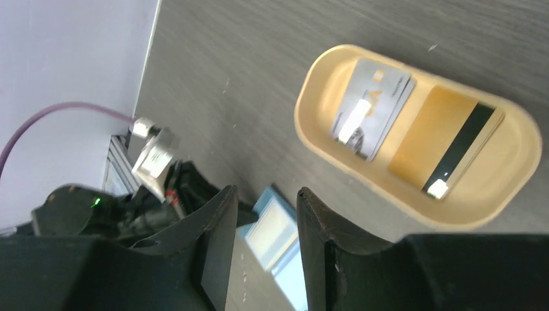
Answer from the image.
* **the tray at <498, 173> offset from the gripper tips along pointing direction:** 0.048 m
* **left or right from the fingertips to the whitish credit card at <378, 81>:** right
* **the whitish credit card at <378, 81> along-axis offset from the fingertips:** 0.143 m
